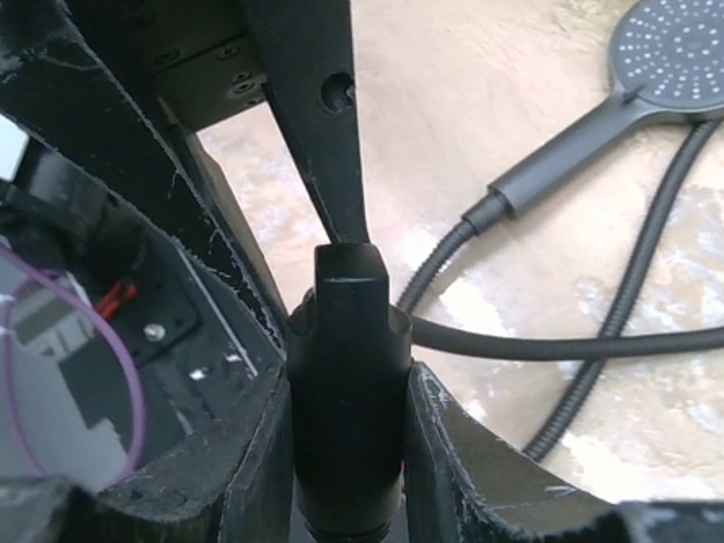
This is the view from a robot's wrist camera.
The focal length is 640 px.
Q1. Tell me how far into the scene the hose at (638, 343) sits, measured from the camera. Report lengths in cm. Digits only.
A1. 40.8

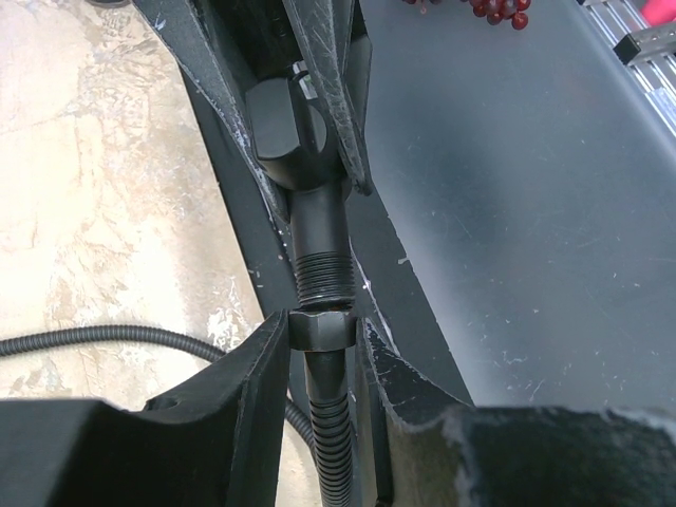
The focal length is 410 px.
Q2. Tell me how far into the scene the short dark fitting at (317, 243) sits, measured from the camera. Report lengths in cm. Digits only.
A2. 13.6

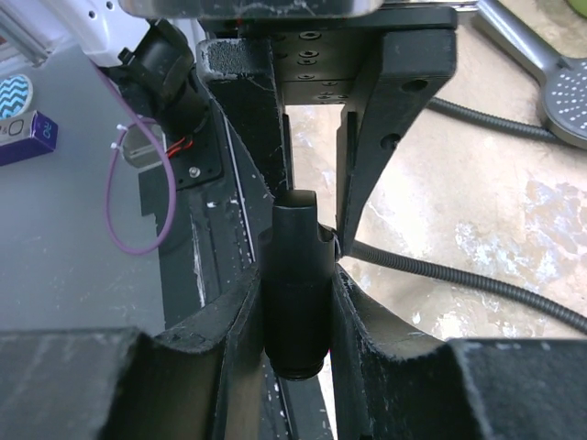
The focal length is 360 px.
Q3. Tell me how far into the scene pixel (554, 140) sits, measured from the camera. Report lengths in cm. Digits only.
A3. 36.9

